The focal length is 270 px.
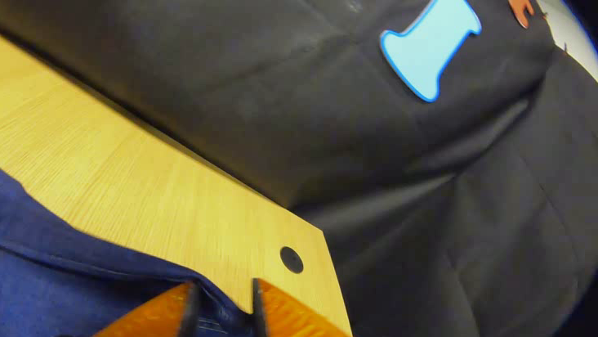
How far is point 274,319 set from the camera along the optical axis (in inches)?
3.69

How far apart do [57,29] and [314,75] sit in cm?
40.9

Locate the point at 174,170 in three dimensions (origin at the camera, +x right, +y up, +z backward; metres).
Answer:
(-0.181, -0.003, -0.351)

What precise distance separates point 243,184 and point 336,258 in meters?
0.42

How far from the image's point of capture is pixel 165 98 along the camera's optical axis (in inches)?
13.19

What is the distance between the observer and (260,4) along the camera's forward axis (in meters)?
0.28

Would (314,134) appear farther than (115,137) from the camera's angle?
Yes

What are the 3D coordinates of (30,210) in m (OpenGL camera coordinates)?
(-0.218, -0.042, -0.127)

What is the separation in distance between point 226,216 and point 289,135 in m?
0.18

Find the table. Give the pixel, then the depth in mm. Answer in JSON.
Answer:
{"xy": [101, 172], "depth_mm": 236}

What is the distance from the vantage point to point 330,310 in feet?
1.26

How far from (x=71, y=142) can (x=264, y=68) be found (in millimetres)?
280

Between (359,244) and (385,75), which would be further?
(359,244)

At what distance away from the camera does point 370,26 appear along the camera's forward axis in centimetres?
33.3

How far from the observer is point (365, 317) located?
65.1cm

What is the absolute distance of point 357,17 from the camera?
32.0 cm

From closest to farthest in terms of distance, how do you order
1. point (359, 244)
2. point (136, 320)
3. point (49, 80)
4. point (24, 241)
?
point (136, 320)
point (24, 241)
point (49, 80)
point (359, 244)

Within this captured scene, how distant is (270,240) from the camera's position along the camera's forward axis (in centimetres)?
41.4
